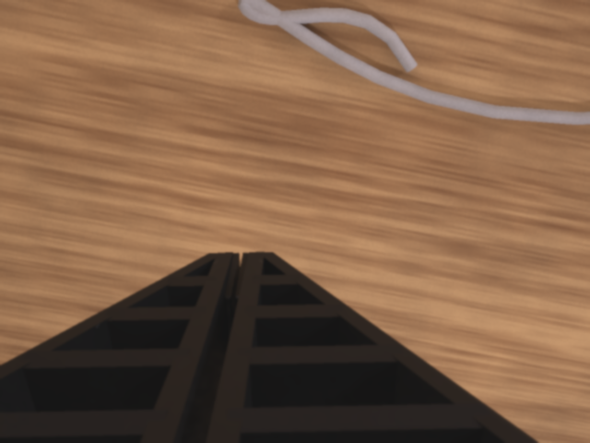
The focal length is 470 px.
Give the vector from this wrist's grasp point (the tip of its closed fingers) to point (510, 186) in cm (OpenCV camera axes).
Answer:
(10.8, -3.0, 11.3)

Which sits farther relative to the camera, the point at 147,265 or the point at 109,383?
the point at 147,265

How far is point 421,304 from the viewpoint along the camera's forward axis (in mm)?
240

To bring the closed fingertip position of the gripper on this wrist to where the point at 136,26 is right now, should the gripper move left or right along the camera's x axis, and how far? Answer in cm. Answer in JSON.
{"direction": "left", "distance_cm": 5.2}

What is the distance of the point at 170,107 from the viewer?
0.202 meters

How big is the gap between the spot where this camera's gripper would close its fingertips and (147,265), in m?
0.147

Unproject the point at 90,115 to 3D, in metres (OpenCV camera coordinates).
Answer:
(-0.088, -0.045, 0.204)

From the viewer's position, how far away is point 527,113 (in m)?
0.196

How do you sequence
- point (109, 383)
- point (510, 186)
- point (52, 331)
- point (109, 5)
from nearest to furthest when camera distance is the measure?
point (109, 383) → point (109, 5) → point (510, 186) → point (52, 331)

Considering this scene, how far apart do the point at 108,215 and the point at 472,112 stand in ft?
0.554

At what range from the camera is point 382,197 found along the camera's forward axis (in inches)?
8.56

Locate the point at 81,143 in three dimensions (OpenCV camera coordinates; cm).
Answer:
(-9.4, -3.4, 20.9)

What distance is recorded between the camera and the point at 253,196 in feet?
0.715

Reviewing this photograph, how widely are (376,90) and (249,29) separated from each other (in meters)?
0.057

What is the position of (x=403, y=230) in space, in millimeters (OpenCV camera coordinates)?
(51, 4, 224)

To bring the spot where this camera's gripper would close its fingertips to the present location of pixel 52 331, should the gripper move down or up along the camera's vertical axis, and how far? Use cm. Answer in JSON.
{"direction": "down", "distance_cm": 4.4}

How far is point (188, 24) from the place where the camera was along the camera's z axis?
7.45 inches

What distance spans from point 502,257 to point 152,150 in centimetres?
17.1

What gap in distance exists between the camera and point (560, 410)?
0.267m

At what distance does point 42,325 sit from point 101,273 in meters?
0.048

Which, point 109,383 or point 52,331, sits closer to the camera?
point 109,383

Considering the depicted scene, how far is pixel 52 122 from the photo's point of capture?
0.206 metres

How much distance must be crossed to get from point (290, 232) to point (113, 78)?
0.333 ft

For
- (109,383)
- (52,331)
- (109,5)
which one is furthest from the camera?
(52,331)

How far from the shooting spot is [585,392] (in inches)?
10.28

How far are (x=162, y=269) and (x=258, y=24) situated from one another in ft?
0.404
